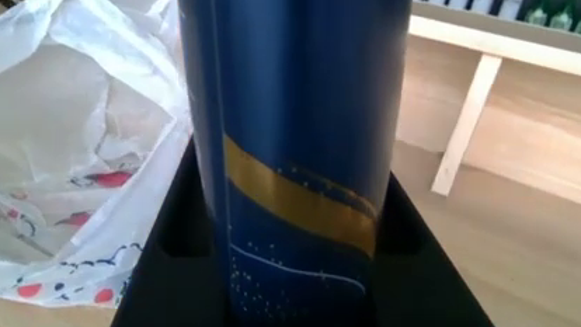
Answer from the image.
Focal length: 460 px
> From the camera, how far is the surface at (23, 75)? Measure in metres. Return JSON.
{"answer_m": 0.39}
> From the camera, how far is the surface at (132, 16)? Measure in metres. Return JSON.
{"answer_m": 0.37}
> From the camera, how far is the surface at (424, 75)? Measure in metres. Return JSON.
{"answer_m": 0.56}
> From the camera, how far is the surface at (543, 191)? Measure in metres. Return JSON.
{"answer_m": 0.56}
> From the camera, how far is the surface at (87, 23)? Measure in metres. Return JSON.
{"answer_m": 0.38}
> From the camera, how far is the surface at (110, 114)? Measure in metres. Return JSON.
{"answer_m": 0.45}
